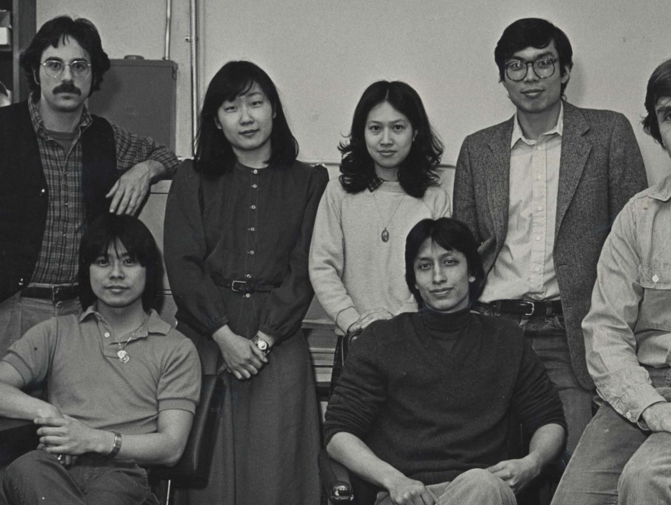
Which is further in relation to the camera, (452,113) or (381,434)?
(452,113)

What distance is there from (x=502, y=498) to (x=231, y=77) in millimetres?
1354

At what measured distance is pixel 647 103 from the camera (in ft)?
7.39

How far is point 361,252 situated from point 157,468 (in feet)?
2.69

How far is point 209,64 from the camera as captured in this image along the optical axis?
278cm

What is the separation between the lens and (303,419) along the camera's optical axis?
257cm

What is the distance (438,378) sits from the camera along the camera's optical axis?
2.22 m

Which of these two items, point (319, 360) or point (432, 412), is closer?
point (432, 412)

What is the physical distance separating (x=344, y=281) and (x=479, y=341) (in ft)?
1.57

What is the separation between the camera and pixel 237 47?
2.79m

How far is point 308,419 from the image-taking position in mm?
2580

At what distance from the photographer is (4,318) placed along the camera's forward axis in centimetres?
251

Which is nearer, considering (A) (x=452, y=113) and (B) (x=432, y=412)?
(B) (x=432, y=412)

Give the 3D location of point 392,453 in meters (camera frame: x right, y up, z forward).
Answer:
(0.14, -0.49, 2.19)

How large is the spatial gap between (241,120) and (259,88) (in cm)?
11

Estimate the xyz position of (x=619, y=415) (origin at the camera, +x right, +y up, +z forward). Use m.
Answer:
(0.67, -0.39, 2.16)

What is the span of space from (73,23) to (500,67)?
1.27 metres

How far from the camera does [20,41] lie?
9.46 feet

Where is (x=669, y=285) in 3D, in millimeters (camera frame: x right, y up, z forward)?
(801, -78, 2187)

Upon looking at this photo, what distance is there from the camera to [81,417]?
225 cm

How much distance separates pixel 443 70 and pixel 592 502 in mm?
1376
